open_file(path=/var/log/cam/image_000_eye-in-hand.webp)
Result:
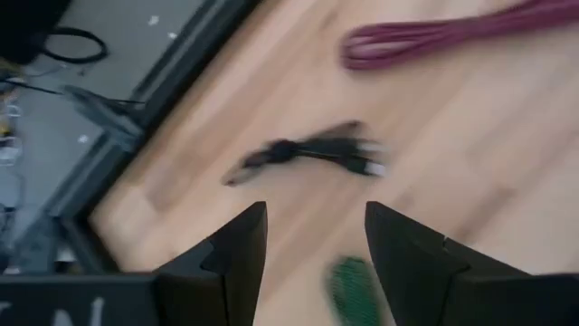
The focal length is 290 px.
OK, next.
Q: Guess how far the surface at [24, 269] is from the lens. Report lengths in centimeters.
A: Roughly 27.1 centimeters.
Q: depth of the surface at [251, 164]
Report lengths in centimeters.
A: Roughly 23.9 centimeters.
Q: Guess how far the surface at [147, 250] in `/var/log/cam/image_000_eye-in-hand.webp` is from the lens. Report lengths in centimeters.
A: Roughly 26.2 centimeters.
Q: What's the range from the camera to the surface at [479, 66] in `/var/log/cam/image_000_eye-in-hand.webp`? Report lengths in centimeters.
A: Roughly 20.7 centimeters.
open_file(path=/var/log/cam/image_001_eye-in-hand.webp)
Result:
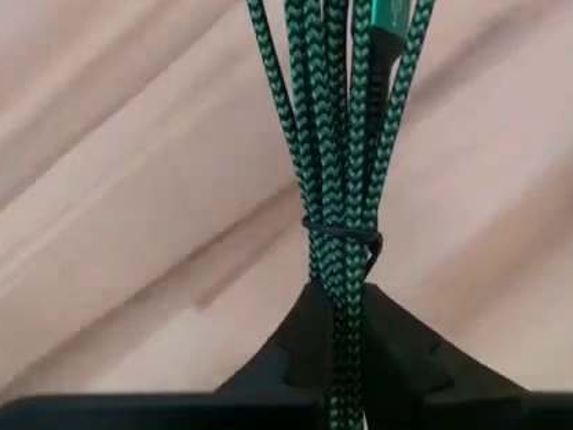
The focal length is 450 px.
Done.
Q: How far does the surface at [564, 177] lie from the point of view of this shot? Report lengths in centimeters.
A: Roughly 16.5 centimeters.
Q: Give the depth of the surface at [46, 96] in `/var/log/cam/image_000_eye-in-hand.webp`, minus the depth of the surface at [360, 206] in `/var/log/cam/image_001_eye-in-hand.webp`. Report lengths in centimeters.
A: 161.4 centimeters.
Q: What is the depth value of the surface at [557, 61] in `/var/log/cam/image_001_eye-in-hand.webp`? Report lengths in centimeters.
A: Roughly 16.2 centimeters.
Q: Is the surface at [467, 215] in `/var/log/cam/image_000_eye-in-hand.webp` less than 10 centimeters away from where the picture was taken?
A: No.
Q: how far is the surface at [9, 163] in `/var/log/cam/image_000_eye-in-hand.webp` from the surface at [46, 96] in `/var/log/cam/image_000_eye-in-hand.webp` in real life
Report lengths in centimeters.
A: Roughly 44.3 centimeters.
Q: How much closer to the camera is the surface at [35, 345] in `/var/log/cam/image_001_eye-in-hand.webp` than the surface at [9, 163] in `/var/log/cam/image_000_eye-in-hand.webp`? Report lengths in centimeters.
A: 152.3 centimeters.
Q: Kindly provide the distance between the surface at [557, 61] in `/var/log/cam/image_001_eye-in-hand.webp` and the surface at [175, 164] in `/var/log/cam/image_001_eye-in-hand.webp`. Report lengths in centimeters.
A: Roughly 14.5 centimeters.
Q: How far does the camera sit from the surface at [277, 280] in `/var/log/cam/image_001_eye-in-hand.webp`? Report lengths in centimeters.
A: Roughly 16.6 centimeters.
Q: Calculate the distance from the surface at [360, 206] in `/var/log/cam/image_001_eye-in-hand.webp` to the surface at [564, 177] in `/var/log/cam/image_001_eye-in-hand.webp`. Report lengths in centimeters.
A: Roughly 11.4 centimeters.
